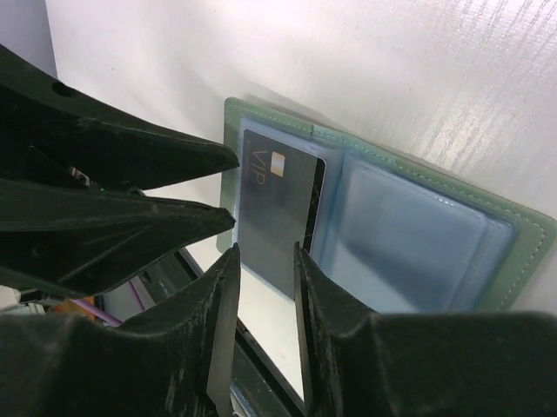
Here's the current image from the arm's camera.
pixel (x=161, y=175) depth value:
178 millimetres
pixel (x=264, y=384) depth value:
288 millimetres
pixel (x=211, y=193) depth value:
261 millimetres
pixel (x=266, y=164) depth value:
172 millimetres
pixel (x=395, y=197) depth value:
133 millimetres
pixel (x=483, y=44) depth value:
106 millimetres
